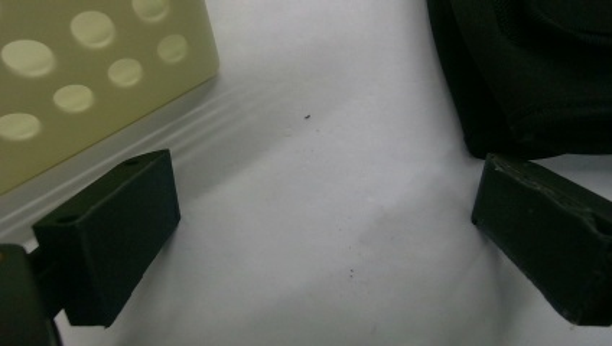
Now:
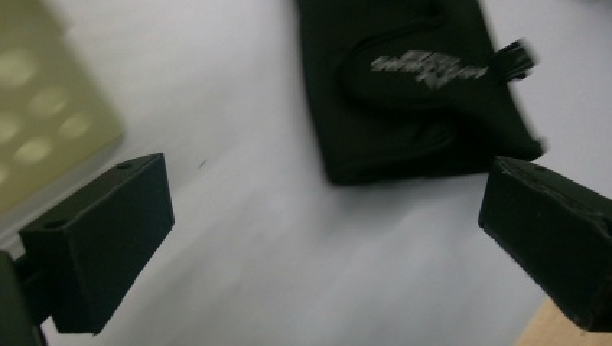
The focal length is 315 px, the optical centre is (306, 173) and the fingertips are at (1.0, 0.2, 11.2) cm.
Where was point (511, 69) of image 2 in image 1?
out of view
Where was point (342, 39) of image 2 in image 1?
out of view
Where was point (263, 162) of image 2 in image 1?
[382, 121]
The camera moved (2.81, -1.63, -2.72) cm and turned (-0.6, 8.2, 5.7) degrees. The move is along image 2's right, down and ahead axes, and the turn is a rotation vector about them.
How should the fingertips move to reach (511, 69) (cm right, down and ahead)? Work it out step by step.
In image 1: out of view, so can't triangulate
Estimated depth ~ 13.8 cm
Right of the camera = (x - centre x) * depth / focal length = (511 - 306) * 13.8 / 315 = 9.0 cm
Down from the camera = (y - centre y) * depth / focal length = (69 - 173) * 13.8 / 315 = -4.6 cm
Offset = (right, down, depth) - fingertips = (9.0, -4.6, 13.8) - (1.0, 0.2, 11.2) = (8.0, -4.8, 2.6) cm
Between the fingers? no
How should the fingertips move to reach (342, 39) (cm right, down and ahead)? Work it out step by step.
In image 1: out of view, so can't triangulate
Estimated depth ~ 15.3 cm
Right of the camera = (x - centre x) * depth / focal length = (342 - 306) * 15.3 / 315 = 1.7 cm
Down from the camera = (y - centre y) * depth / focal length = (39 - 173) * 15.3 / 315 = -6.5 cm
Offset = (right, down, depth) - fingertips = (1.7, -6.5, 15.3) - (1.0, 0.2, 11.2) = (0.7, -6.7, 4.1) cm
Between the fingers? no
